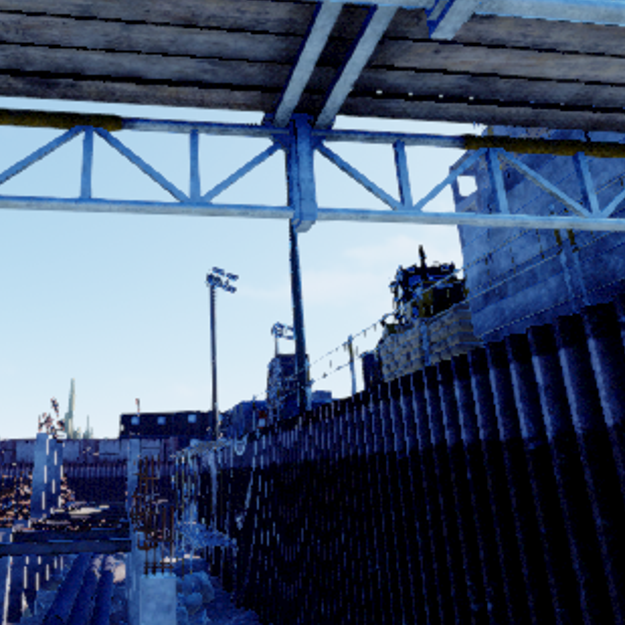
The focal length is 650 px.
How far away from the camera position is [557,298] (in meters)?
8.99

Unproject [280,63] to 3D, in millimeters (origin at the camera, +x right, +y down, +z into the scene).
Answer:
(-143, -1064, 2628)

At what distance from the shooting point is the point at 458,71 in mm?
2888

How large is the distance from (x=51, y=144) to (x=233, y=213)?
88cm

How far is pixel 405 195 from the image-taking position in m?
3.14

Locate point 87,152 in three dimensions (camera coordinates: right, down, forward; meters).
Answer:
(-1.02, -0.73, 2.75)

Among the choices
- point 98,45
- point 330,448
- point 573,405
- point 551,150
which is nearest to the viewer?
point 98,45

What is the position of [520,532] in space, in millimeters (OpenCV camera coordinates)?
(2432, 2573, 8817)

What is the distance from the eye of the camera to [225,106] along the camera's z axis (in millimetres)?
2906

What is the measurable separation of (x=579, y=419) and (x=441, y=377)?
3.11m

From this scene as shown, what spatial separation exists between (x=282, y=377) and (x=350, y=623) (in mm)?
11076

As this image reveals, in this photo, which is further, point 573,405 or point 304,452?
point 304,452

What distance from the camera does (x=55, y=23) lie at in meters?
2.23

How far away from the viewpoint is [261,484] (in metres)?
23.8

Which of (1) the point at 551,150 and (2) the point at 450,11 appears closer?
(2) the point at 450,11

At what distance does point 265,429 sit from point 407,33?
21392 mm

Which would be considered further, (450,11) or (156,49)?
(156,49)

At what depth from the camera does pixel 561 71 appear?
9.61ft

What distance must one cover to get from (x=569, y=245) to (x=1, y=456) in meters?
65.1

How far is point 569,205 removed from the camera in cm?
340

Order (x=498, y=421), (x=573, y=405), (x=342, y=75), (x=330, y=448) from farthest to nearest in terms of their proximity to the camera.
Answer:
(x=330, y=448) → (x=498, y=421) → (x=573, y=405) → (x=342, y=75)

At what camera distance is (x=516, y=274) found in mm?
9177

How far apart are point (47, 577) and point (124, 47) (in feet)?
137
